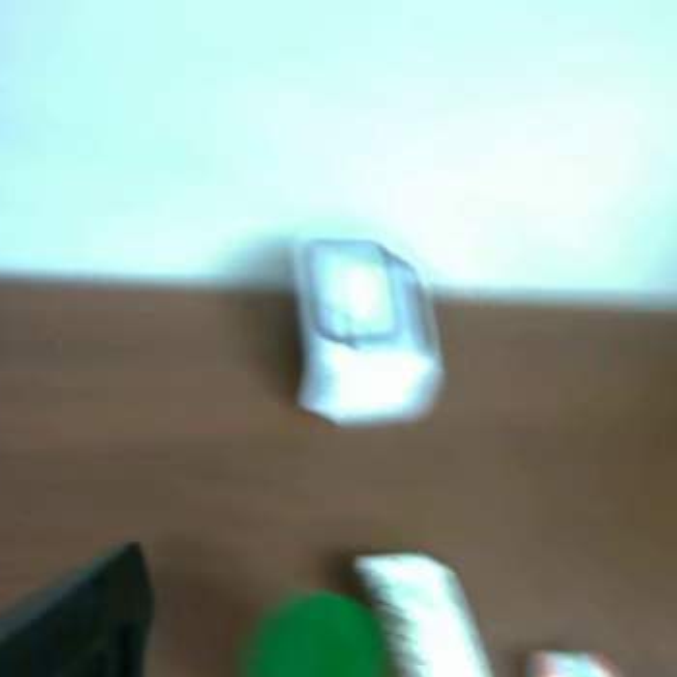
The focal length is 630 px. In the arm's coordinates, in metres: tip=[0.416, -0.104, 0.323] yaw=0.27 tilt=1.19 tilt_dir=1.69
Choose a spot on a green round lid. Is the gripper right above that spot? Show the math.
Green round lid: pixel (320, 650)
Going straight down, the gripper lands: below the image
Error right in the image: about 0.037 m
Error up in the image: about 0.052 m
Image right, in the arm's axes = (cos(yaw), sin(yaw)) = (cos(0.27), sin(0.27)) = (0.964, 0.267)
Image up, in the arm's axes = (-sin(yaw), cos(yaw)) = (-0.267, 0.964)
Move = error right * image right + error up * image up = 0.037 * (0.964, 0.267) + 0.052 * (-0.267, 0.964) = (0.022, 0.060) m
Goal = tip + move = (0.416, -0.104) + (0.022, 0.060) = (0.438, -0.044) m
Distance to move = sqrt(0.022^2 + 0.060^2) = 0.064 m
Lined up (within 0.02 m)? 0.064 >= 0.02, so no
